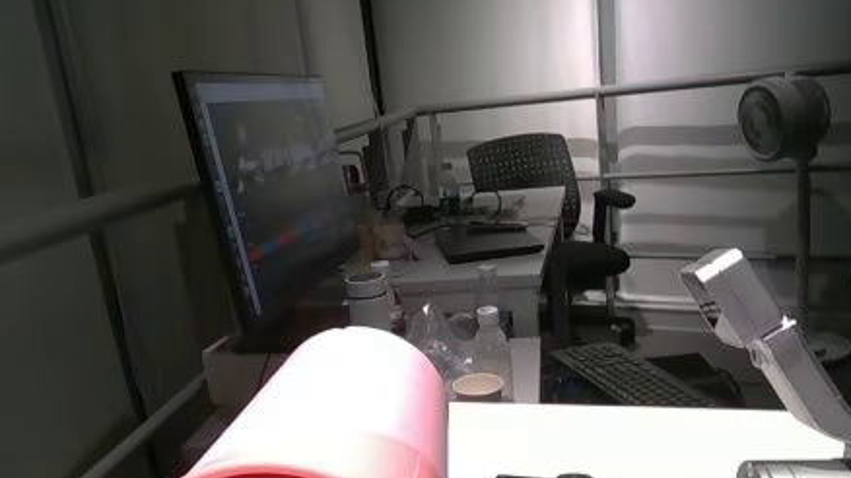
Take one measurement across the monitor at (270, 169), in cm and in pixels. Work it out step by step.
Physical size ≈ 36.5 cm
Endpoints: (246, 76), (303, 294)
Size in pixels = √((303 − 246)² + (294 − 76)²) = 225 px
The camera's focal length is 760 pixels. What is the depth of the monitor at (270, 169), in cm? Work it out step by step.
Depth = focal length × physical size ÷ size in pixels = 760 × 36.5 ÷ 225 = 123.3 cm
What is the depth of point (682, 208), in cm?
313.6
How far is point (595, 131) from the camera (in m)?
3.12
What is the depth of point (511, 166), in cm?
302.8
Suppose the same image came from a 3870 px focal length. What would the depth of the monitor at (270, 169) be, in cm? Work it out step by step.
Depth = focal length × physical size ÷ size in pixels = 3870 × 36.5 ÷ 225 = 627.8 cm
